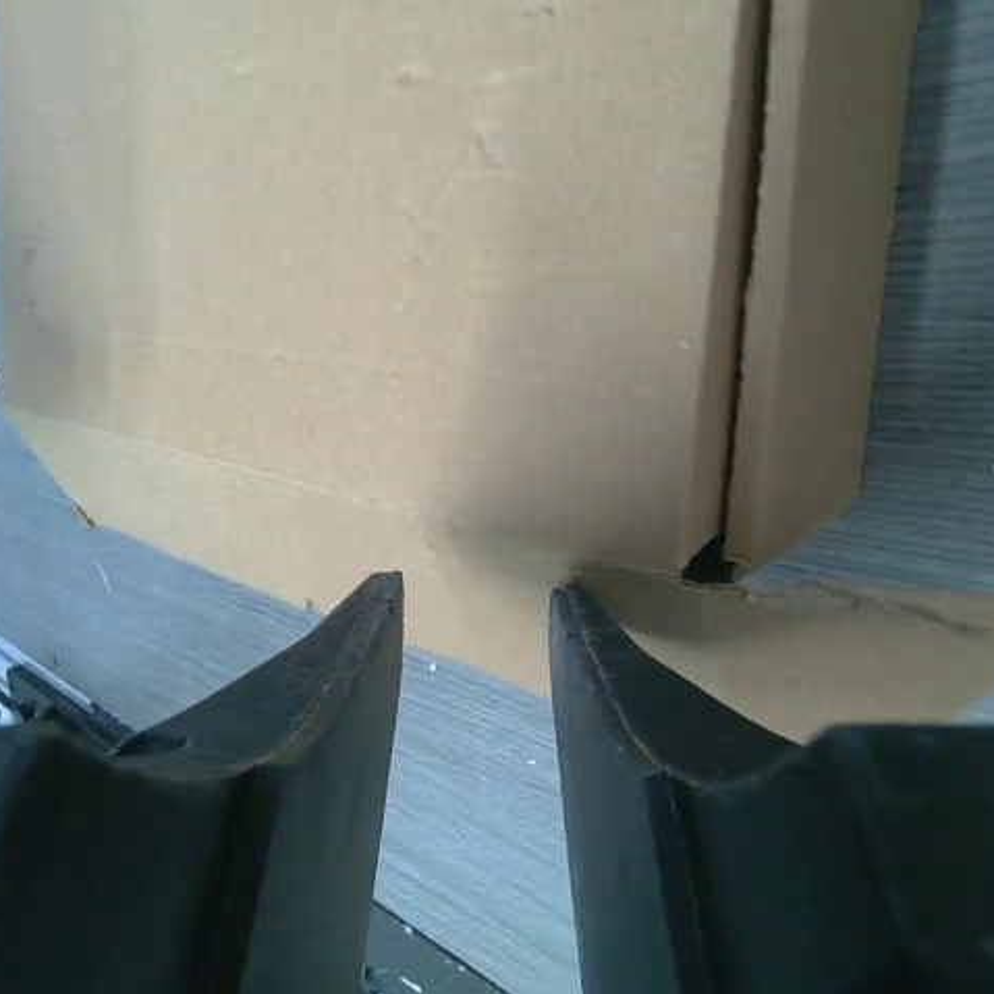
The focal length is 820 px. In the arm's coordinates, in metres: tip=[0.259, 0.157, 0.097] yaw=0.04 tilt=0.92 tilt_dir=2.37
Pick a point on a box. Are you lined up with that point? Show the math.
Box: at (482, 299)
Spot straight below the gripper: (499, 584)
Offset right in the picture: about -0.005 m
Offset up in the picture: about 0.052 m
Picture right, in the arm's axes = (cos(yaw), sin(yaw)) = (cos(0.04), sin(0.04)) = (0.999, 0.040)
Picture up, in the arm's axes = (-sin(yaw), cos(yaw)) = (-0.040, 0.999)
Move = offset right * picture right + offset up * picture up = -0.005 * (0.999, 0.040) + 0.052 * (-0.040, 0.999) = (-0.007, 0.052) m
Goal = tip + move = (0.259, 0.157) + (-0.007, 0.052) = (0.252, 0.209) m
Distance to move = sqrt((-0.007)^2 + 0.052^2) = 0.052 m
Lined up (within 0.02 m)? 0.052 >= 0.02, so no
